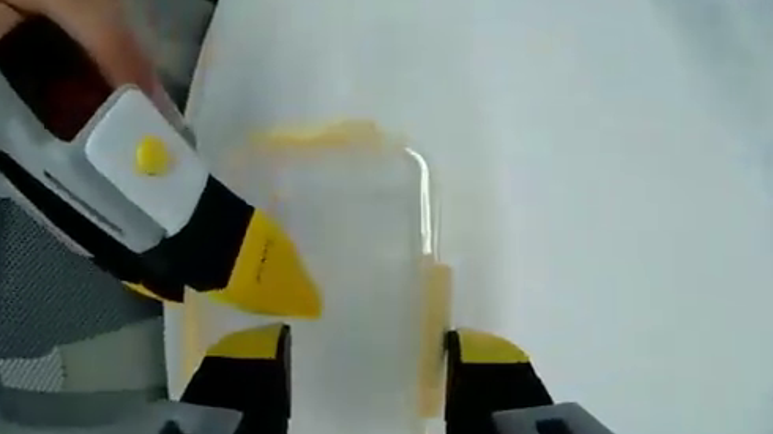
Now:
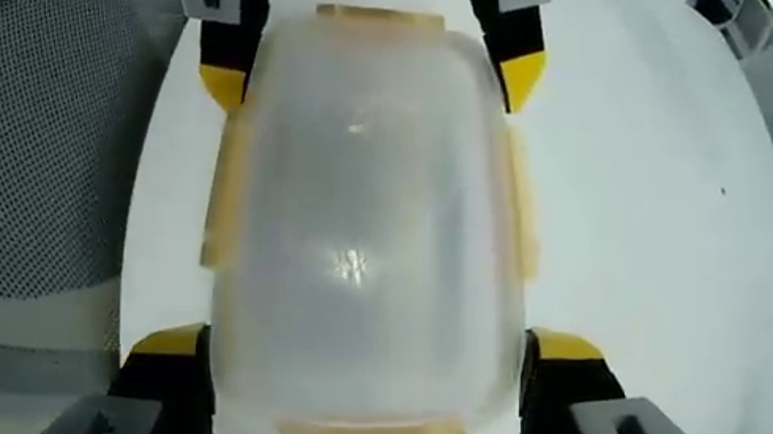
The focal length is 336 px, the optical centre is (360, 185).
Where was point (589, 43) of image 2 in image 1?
[620, 45]
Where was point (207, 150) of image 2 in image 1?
hidden
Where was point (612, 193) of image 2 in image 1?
[631, 250]
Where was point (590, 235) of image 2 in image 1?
[592, 307]
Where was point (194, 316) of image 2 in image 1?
hidden
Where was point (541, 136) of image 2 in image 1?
[543, 194]
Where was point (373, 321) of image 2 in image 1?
[348, 388]
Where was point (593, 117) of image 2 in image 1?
[618, 153]
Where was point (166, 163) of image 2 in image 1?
hidden
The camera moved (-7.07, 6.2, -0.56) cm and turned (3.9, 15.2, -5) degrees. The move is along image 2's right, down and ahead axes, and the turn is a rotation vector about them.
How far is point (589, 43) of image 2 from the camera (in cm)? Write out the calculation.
In image 1: (620, 45)
Lens distortion: too large to triangulate
Estimated depth: about 26.5 cm
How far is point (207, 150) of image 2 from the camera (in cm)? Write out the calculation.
In image 1: hidden, so can't triangulate
Estimated depth: about 19.2 cm
